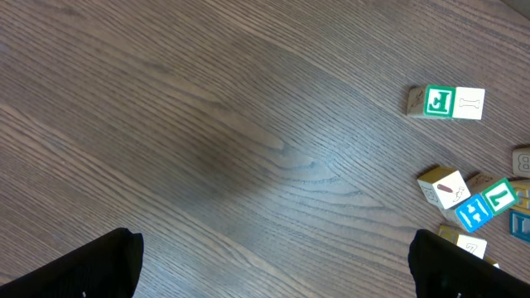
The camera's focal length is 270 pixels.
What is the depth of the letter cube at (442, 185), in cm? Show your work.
Physical span ≈ 4.2 cm
Edge pixels: (434, 169), (453, 205)
Span in the image = √((453 − 434)² + (205 − 169)²) = 41 px
Depth = focal length × physical span / span in the image = 270 × 4.2 / 41 = 27.7 cm
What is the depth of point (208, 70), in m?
0.290
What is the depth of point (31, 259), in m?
0.298
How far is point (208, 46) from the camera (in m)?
0.289
